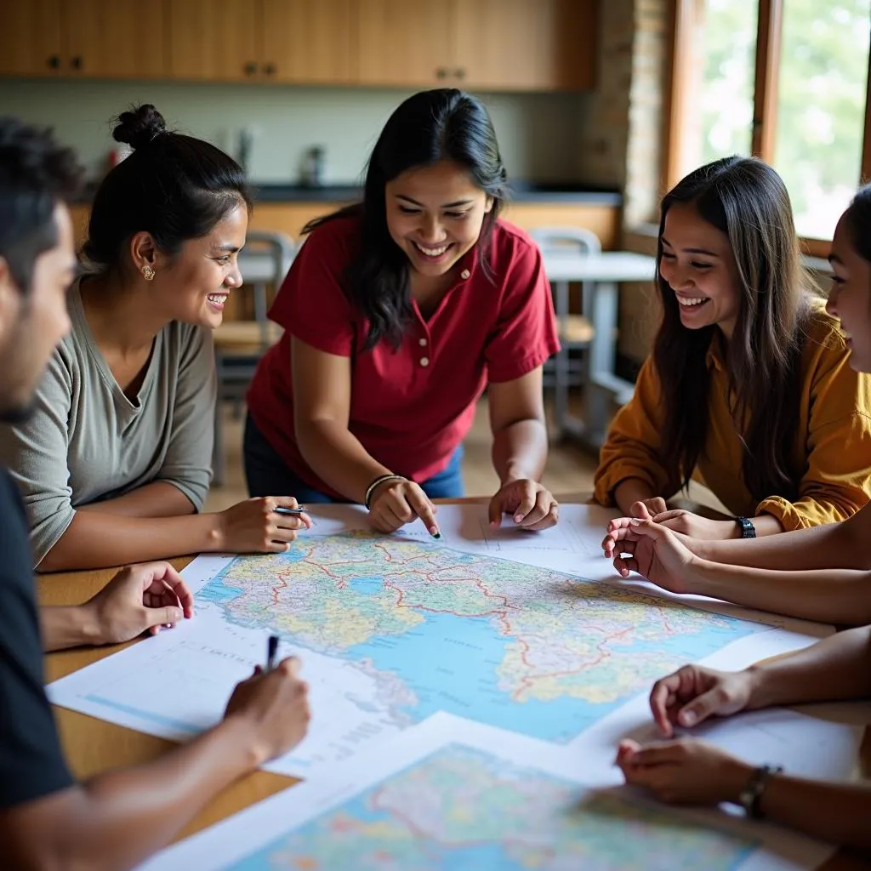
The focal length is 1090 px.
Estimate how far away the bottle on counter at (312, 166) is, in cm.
616.8
